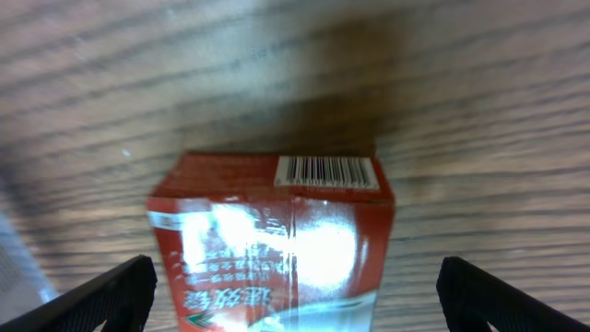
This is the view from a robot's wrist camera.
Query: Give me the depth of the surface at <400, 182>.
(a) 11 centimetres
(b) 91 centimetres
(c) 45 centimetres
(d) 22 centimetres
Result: a
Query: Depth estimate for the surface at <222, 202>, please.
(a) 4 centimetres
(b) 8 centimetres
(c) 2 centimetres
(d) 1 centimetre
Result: b
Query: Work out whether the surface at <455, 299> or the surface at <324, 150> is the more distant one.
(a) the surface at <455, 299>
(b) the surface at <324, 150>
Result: b
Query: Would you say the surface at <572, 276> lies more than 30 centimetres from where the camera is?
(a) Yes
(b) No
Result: b
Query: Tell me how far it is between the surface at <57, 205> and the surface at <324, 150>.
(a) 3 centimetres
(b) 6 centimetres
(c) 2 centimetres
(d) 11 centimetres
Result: d
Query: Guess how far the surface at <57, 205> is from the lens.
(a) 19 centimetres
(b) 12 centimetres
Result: b
